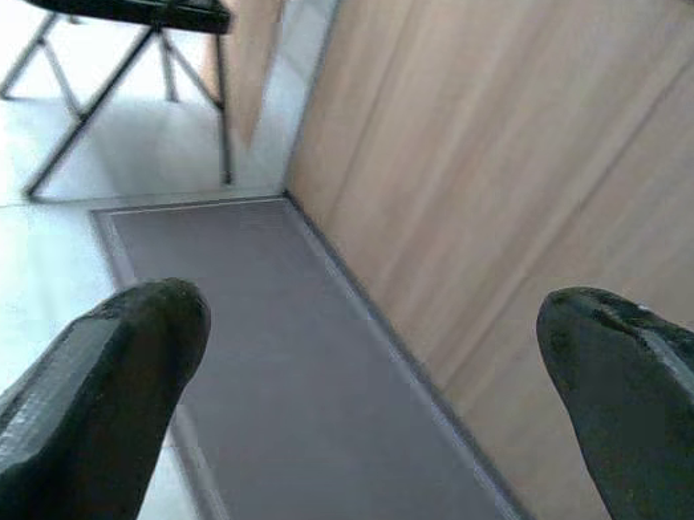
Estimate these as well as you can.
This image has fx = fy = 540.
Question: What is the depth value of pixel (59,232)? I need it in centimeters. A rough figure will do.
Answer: 103 centimeters

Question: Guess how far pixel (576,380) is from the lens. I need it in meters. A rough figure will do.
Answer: 0.09 meters

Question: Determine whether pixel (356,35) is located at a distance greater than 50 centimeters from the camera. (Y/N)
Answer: Y

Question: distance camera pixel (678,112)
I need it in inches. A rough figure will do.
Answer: 24 inches

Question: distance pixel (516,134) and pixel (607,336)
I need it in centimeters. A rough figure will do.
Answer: 77 centimeters

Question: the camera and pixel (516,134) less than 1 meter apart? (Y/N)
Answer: Y

